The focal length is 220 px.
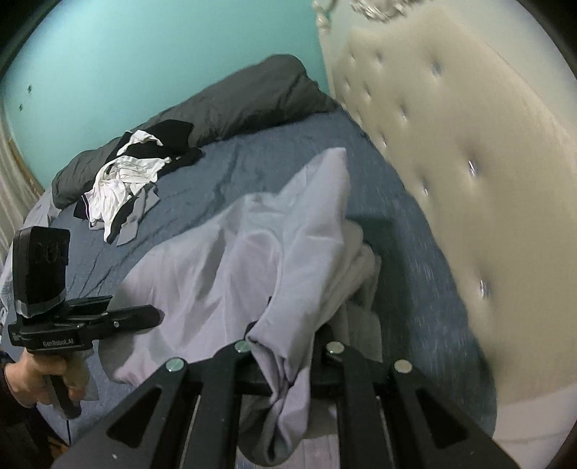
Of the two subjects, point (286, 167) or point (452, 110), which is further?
point (286, 167)

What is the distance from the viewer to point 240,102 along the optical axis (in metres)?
0.708

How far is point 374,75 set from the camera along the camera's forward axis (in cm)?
35.9

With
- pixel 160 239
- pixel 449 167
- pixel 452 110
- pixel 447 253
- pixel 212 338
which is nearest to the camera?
pixel 212 338

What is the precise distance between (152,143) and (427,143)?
3.276ft

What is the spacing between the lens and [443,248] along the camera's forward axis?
10.57 inches

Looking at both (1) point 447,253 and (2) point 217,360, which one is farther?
(1) point 447,253

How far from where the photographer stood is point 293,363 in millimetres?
74

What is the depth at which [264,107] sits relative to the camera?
2.284 feet

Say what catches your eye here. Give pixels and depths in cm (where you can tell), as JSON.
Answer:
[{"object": "bed sheet", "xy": [252, 162], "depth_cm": 62.3}, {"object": "garment", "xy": [231, 260]}, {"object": "cream tufted headboard", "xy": [451, 152], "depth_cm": 20.7}, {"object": "dark grey duvet", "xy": [234, 105], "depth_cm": 71.7}]

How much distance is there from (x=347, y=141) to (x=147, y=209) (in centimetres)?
63.6

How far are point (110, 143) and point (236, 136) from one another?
85.8 cm

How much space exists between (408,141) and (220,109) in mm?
736

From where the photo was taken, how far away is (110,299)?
0.171 m

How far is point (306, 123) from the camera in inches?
28.00

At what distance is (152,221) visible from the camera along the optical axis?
1.786 feet

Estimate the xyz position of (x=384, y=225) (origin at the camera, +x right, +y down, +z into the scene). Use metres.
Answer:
(0.155, -0.029, 0.328)

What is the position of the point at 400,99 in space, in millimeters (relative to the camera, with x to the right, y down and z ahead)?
(203, -261, 296)
